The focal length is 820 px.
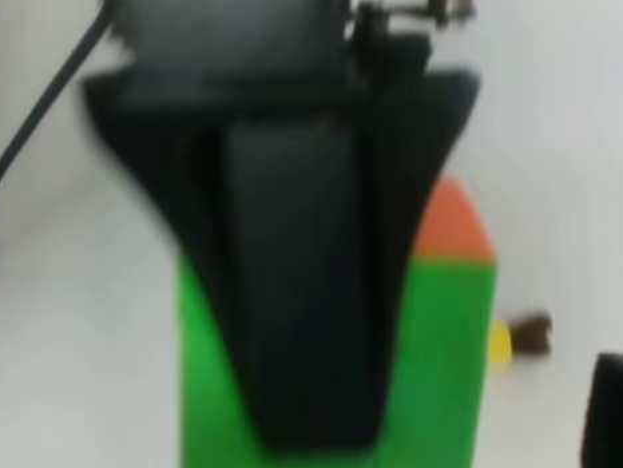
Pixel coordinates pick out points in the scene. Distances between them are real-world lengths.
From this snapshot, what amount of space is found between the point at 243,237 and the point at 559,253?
0.366 metres

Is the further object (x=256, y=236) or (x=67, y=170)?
(x=67, y=170)

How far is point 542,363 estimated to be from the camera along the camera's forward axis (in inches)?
17.04

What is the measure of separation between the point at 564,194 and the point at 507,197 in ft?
0.109

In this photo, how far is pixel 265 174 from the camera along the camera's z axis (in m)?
0.126

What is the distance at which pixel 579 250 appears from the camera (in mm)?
463

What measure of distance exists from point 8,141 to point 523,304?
1.060ft

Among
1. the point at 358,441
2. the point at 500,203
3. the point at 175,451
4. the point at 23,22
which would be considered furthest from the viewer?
the point at 23,22

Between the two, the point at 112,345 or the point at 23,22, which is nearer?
the point at 112,345

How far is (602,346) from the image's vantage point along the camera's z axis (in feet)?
1.431

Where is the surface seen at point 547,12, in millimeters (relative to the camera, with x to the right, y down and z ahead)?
(155, -145, 545)

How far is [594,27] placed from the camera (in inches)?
21.21

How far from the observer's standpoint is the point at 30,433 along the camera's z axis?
42.2 centimetres

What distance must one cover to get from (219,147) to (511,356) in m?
0.342

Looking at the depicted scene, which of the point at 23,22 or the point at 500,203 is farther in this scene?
the point at 23,22

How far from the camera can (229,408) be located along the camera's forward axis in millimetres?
152

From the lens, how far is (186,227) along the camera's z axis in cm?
12.9

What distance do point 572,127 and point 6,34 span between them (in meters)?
0.371

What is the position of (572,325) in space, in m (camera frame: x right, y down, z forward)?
(0.141, 0.049, 0.442)

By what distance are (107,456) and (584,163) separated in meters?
0.316

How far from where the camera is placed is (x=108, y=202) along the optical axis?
19.13 inches

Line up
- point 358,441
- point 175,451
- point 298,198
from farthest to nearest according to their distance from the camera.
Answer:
point 175,451 > point 358,441 > point 298,198

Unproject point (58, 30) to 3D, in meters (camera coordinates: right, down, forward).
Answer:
(-0.168, -0.135, 0.552)
